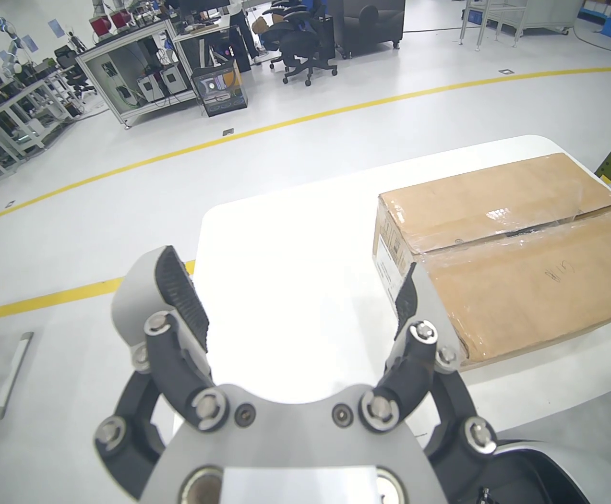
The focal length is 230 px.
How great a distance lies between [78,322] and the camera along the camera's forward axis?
119.4 cm

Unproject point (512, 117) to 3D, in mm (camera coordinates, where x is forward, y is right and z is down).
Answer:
(1768, 1666, -1079)

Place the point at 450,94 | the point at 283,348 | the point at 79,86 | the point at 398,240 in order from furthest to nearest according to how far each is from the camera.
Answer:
the point at 79,86 > the point at 450,94 > the point at 283,348 > the point at 398,240

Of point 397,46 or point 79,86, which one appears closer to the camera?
point 397,46

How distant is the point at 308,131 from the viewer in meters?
2.03

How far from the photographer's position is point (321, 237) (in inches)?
20.28

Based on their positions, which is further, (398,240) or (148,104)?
(148,104)

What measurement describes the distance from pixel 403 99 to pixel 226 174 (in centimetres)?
178.5

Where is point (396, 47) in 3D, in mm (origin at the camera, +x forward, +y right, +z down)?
(2970, 1220, -2739)

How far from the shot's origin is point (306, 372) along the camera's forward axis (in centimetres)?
35.9

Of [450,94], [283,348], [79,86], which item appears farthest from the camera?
[79,86]

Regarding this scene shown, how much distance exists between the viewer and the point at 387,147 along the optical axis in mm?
1750

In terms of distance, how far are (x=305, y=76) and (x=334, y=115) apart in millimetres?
1189

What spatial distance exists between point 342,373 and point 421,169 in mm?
532

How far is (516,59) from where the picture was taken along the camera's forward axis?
2.43 meters

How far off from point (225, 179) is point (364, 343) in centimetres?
176.4

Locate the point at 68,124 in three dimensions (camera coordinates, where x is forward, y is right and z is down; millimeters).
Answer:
(3485, -4070, -2210)

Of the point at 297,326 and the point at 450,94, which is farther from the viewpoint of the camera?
the point at 450,94

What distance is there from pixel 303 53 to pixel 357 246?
3.17m

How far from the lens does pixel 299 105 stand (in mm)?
2362

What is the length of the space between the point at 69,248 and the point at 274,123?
204.3cm

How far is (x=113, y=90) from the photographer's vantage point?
2583 millimetres

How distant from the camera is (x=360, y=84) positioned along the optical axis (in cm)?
245.6
